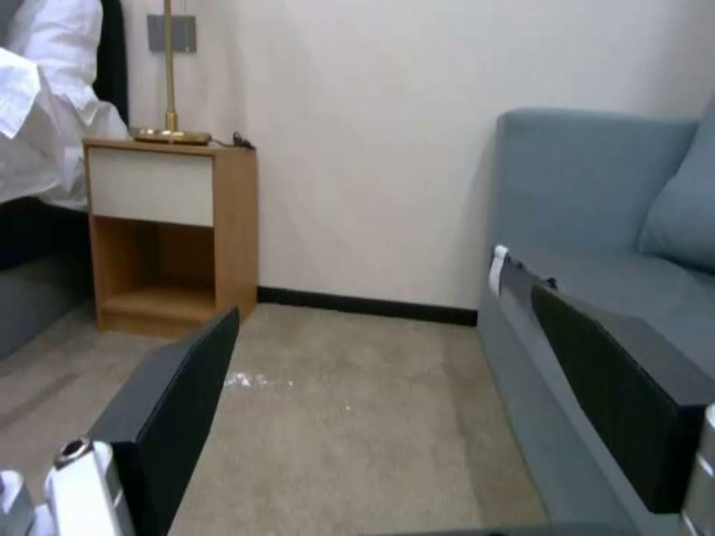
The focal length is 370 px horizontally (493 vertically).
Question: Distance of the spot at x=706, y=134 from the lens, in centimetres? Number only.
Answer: 92.1

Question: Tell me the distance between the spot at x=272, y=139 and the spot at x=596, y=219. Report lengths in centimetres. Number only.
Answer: 104.0

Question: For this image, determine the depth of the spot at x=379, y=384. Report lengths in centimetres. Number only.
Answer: 97.2

